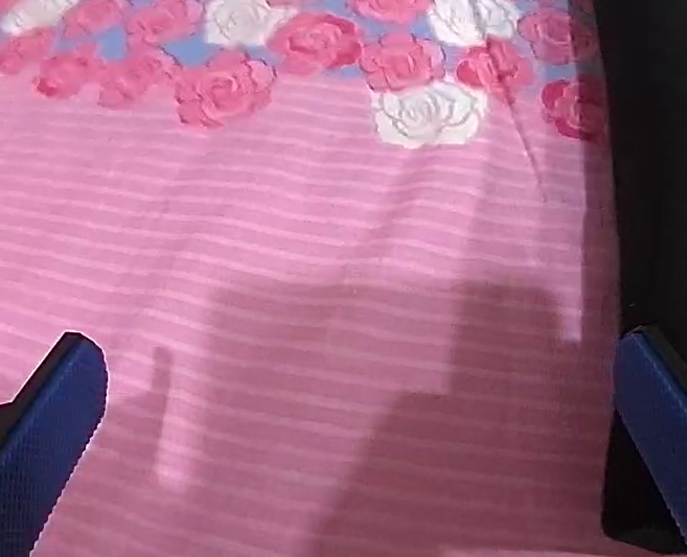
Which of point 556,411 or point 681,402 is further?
point 556,411

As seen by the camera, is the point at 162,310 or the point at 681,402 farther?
the point at 162,310

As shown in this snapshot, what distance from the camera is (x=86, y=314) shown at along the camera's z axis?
0.175m

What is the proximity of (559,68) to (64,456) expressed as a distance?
19.3 centimetres

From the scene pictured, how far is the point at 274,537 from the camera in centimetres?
14.1

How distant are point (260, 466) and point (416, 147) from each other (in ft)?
0.346

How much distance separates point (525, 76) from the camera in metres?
0.207

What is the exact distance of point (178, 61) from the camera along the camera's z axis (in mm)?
227

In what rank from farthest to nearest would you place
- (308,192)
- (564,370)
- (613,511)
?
(308,192) → (564,370) → (613,511)

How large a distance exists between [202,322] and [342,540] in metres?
0.068

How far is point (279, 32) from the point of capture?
9.07 inches

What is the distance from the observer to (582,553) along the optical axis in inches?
5.17

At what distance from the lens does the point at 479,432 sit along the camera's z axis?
15.0cm

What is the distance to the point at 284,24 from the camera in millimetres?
233

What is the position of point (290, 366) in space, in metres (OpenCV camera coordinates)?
(-0.013, 0.022, 0.163)

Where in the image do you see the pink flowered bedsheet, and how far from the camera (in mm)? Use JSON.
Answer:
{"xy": [252, 251], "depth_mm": 182}

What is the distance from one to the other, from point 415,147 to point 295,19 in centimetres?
8.1

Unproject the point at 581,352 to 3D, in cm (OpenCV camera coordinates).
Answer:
(6.0, 2.0, 15.7)
